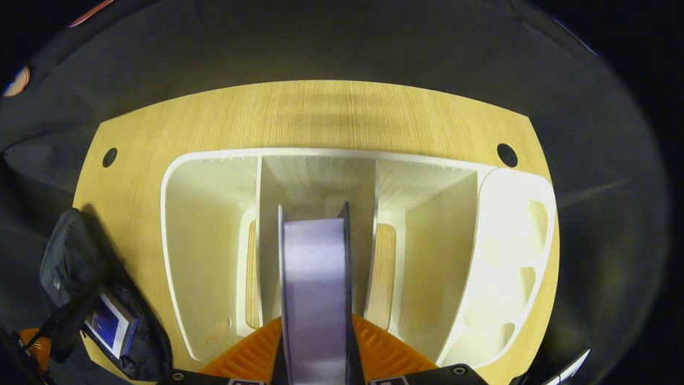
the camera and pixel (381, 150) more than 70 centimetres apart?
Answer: No
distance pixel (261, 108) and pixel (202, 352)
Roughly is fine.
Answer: ~43 centimetres
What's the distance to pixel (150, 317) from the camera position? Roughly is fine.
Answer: ~26 centimetres
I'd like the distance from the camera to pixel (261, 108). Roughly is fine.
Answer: ~39 centimetres
